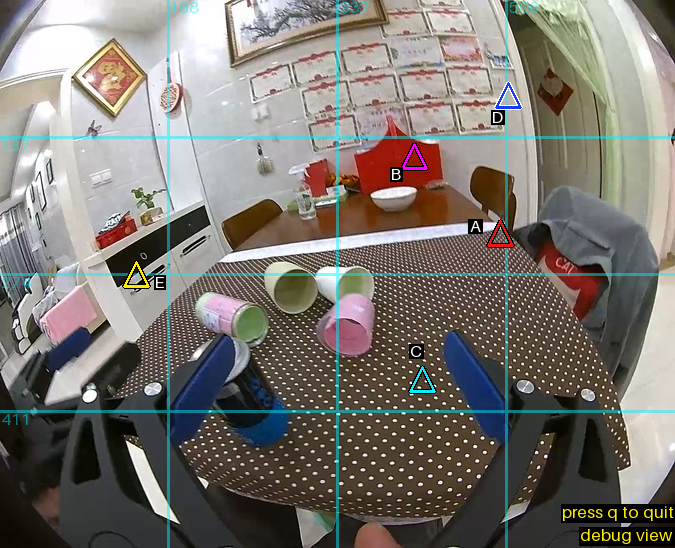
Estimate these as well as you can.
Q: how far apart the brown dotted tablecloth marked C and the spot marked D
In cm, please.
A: Roughly 159.7 cm.
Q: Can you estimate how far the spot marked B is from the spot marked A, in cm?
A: It comes to 72.7 cm.
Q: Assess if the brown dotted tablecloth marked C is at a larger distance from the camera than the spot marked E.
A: No
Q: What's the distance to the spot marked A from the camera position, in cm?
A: 54.9 cm, roughly.
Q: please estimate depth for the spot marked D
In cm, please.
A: Looks like 103.0 cm.
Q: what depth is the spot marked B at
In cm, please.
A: Somewhere near 113.3 cm.
